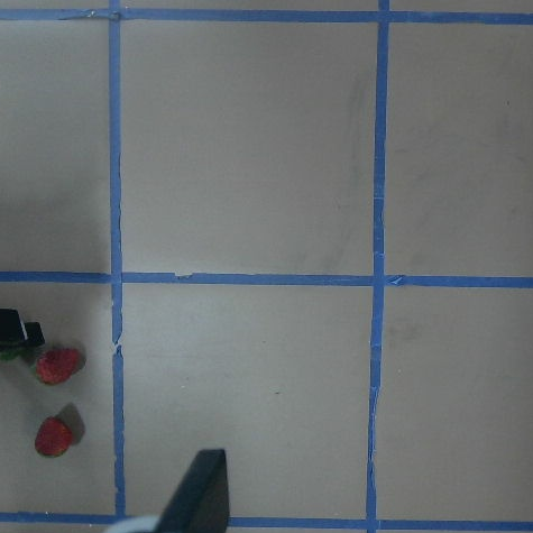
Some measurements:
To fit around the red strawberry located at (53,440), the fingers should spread 31 mm.
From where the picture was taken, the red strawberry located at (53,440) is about 468 mm away.
